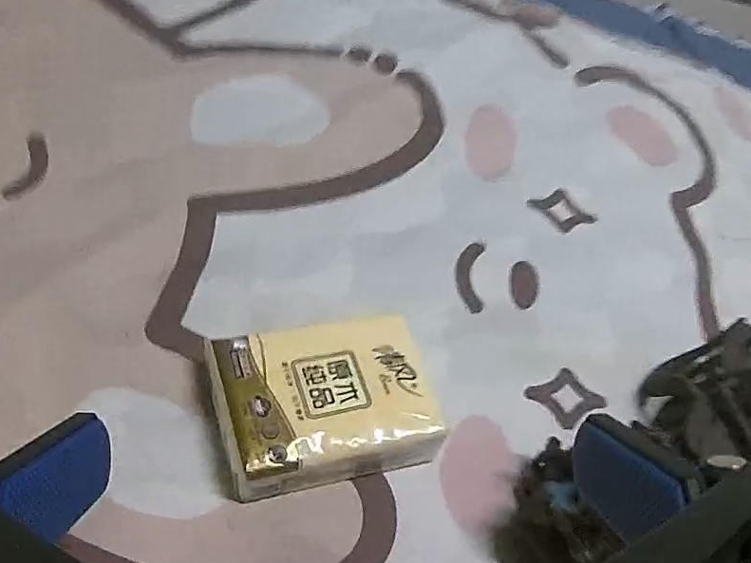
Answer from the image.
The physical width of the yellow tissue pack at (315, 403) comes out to 3 inches.
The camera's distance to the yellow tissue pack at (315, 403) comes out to 9 inches.
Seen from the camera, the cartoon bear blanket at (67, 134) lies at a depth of 12 inches.
